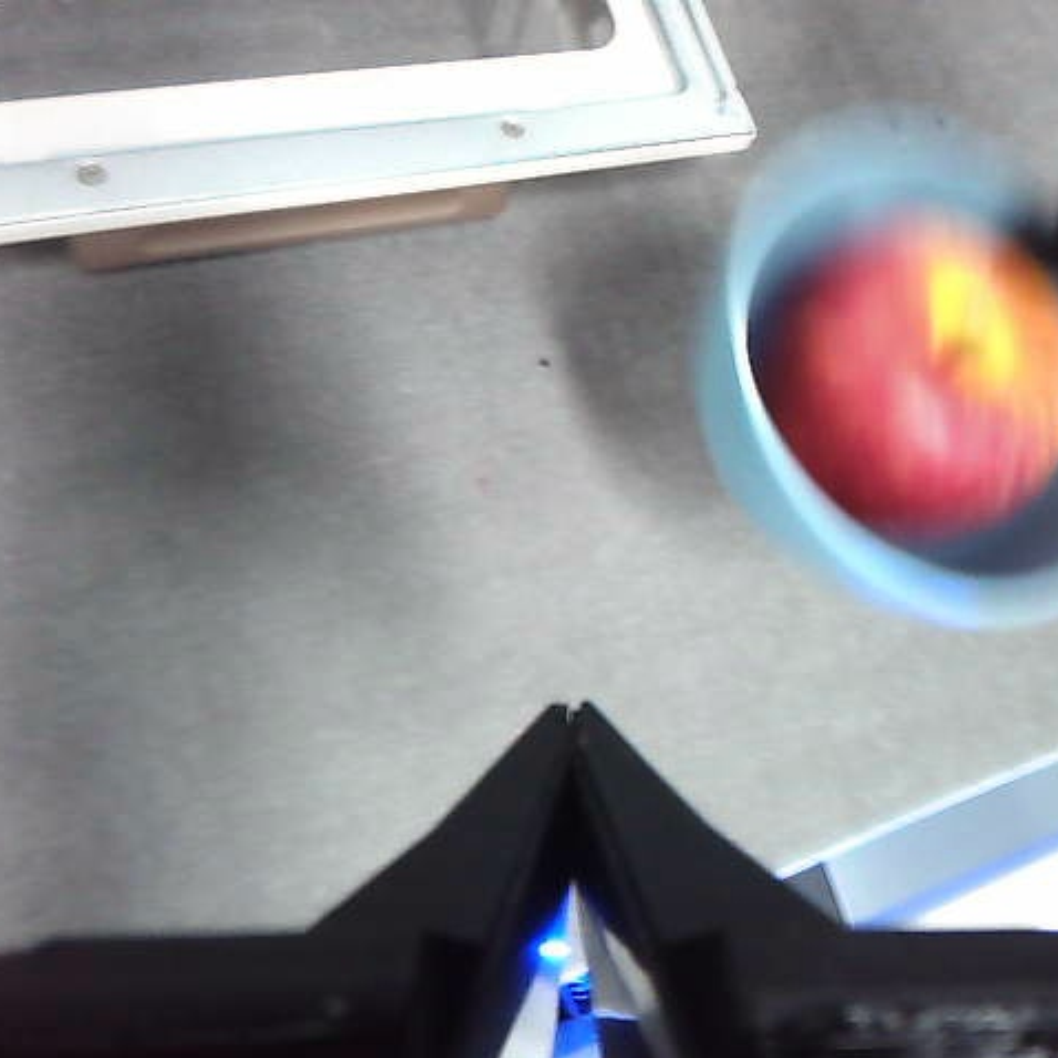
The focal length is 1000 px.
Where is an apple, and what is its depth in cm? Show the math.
Position in the image: (921, 379)
Edge pixels: (846, 241), (1009, 512)
Span in the image = √((1009 − 846)² + (512 − 241)²) = 316 px
Actual span ≈ 8.9 cm
Depth = focal length × actual span ÷ span in the image = 1000 × 8.9 ÷ 316 = 28.2 cm
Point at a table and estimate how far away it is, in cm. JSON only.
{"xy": [288, 574], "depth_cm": 30.1}
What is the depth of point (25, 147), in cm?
27.4
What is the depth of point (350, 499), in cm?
31.2
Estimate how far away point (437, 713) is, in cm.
30.2
